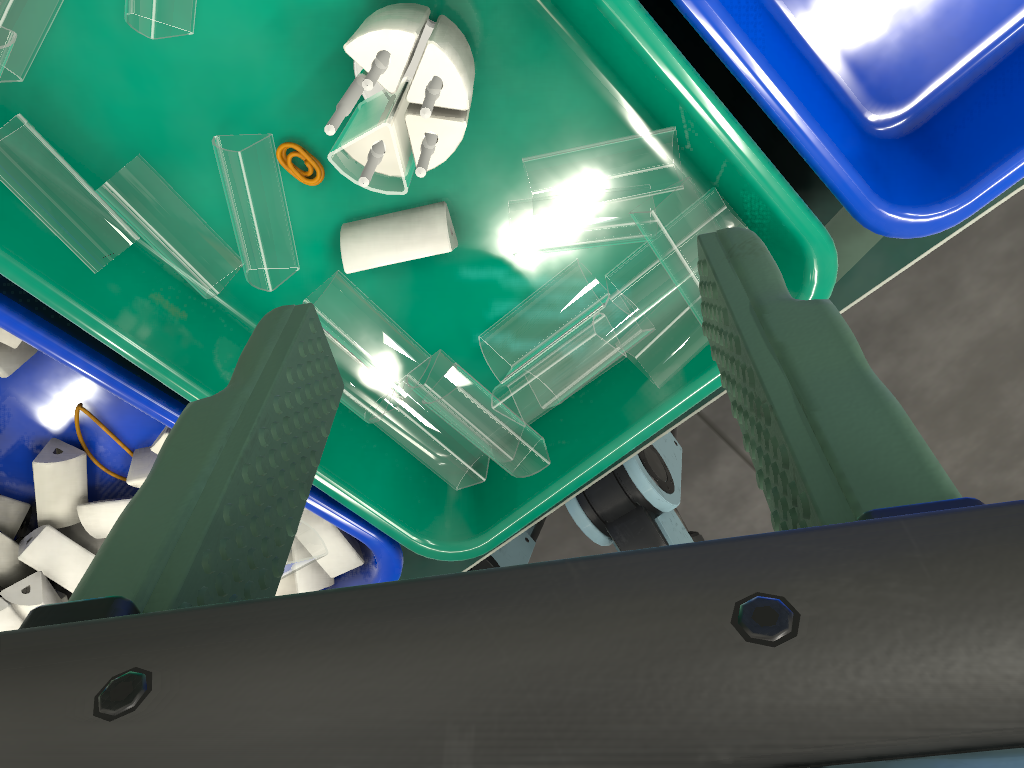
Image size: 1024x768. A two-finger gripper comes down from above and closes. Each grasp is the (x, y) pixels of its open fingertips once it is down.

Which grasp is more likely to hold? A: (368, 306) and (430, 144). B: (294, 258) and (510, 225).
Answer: B

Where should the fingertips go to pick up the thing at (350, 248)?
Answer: [[309, 249], [488, 210]]

